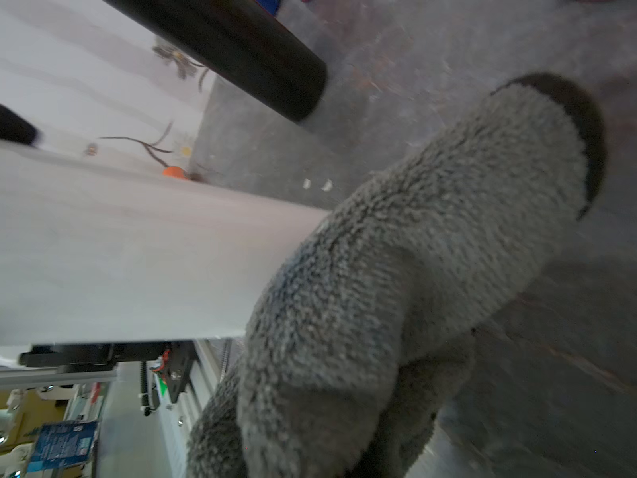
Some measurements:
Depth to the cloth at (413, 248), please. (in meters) The cloth at (413, 248) appears at a camera distance of 0.061 metres.
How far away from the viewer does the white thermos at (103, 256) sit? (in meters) The white thermos at (103, 256) appears at a camera distance of 0.076 metres.
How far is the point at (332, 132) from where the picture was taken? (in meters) The point at (332, 132) is at a depth of 0.240 metres.
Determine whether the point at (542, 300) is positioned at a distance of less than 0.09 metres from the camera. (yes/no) no
